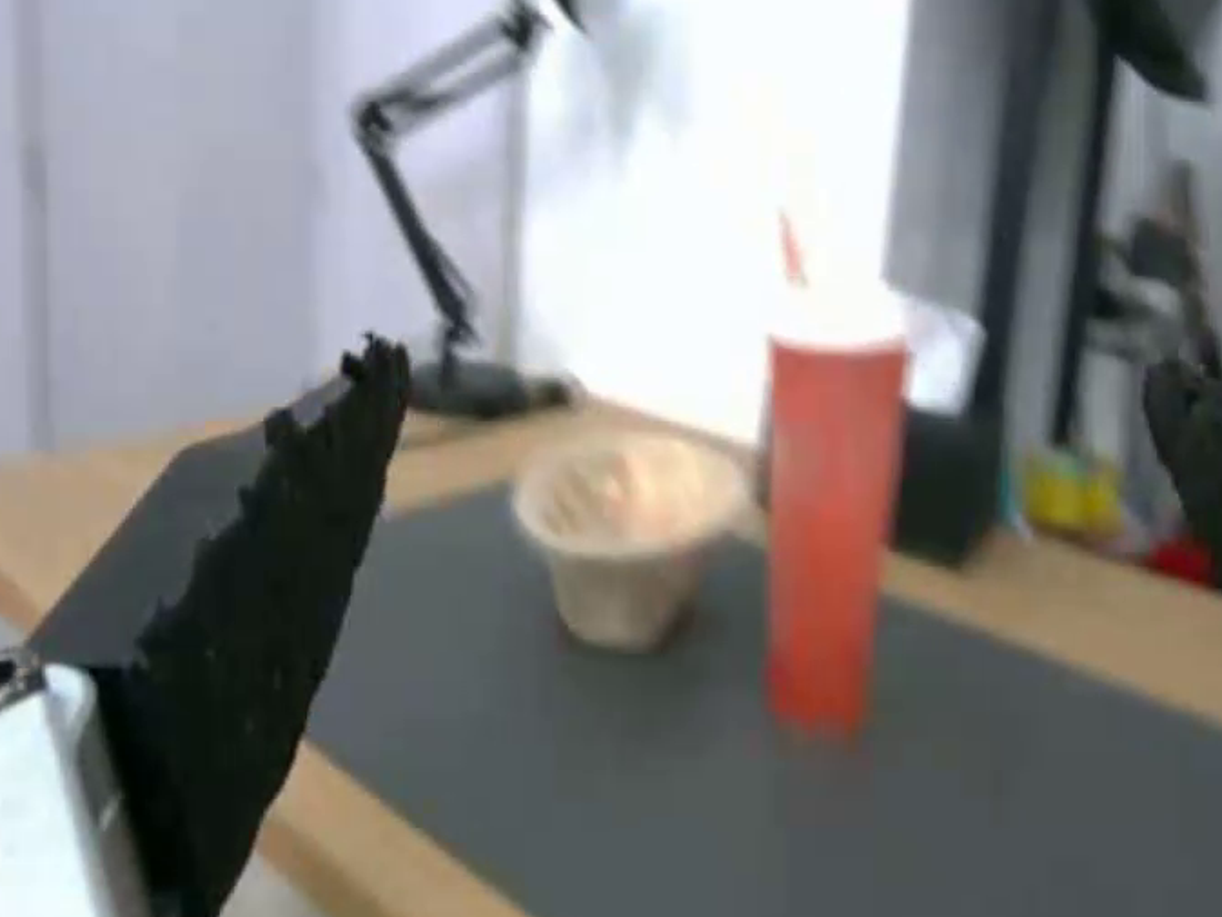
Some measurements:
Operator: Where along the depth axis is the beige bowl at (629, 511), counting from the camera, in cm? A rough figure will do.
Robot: It's roughly 68 cm from the lens.
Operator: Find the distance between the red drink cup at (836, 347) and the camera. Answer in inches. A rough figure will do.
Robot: The red drink cup at (836, 347) sits about 18 in away.
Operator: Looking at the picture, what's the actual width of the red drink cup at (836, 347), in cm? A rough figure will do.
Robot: 7 cm
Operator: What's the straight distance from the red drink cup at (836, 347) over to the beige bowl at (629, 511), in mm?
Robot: Approximately 266 mm.
